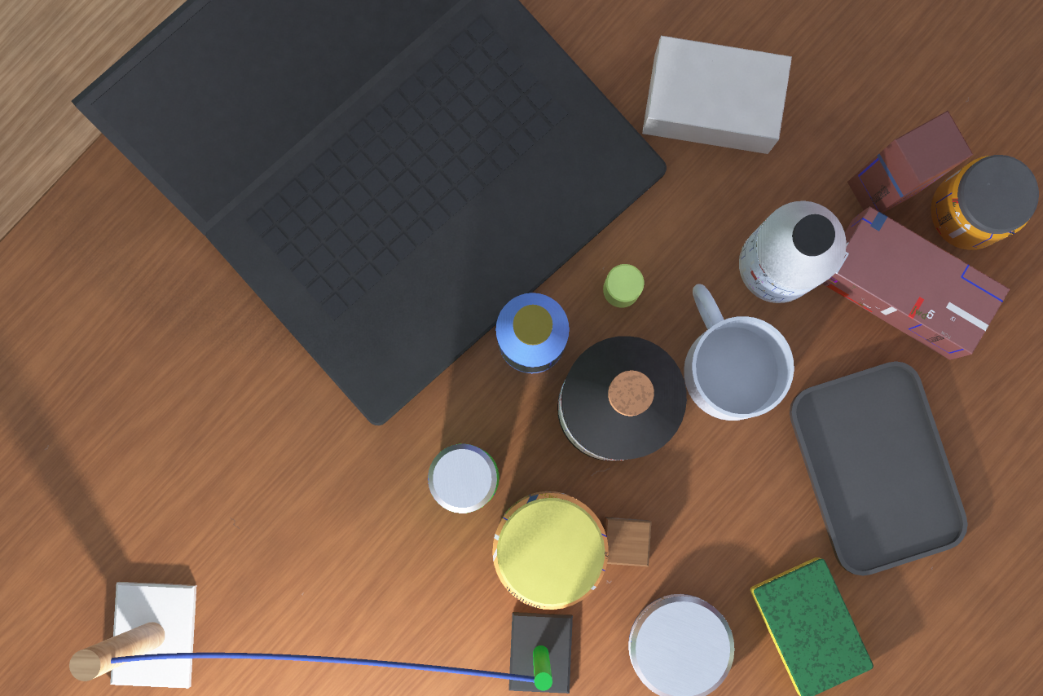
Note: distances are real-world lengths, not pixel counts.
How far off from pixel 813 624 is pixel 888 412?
0.189 metres

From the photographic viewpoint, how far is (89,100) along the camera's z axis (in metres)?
1.347

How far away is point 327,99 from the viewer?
1.500 metres

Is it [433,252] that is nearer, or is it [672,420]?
[672,420]

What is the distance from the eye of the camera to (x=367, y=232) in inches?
59.64

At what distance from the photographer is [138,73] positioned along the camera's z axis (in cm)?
135.8

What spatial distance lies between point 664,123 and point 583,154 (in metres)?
0.081

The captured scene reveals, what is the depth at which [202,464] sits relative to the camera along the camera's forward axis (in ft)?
4.967

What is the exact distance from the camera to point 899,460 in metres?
1.510

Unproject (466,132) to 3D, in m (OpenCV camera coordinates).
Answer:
(-0.046, -0.182, 1.520)

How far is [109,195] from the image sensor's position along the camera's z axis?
5.017 ft

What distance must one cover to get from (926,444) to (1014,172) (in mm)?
241

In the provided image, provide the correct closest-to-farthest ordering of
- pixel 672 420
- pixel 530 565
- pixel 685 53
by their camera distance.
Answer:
pixel 672 420 < pixel 530 565 < pixel 685 53

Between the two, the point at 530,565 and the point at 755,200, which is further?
the point at 755,200

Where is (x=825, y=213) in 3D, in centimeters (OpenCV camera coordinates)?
(23.2, -10.3, 138.1)

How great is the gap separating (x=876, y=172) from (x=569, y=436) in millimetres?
320

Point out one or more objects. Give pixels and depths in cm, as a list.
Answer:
- cylinder [623, 285]: 146.7 cm
- cube [627, 541]: 147.2 cm

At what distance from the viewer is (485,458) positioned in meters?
1.381
